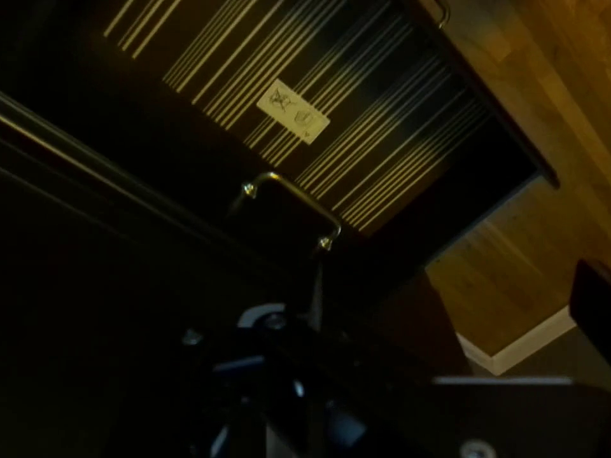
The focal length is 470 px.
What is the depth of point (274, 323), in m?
0.114
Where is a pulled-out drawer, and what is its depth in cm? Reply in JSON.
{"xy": [391, 171], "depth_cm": 76.0}
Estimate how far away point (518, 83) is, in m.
1.412
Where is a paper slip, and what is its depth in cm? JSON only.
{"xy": [293, 112], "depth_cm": 67.9}
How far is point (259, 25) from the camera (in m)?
0.604
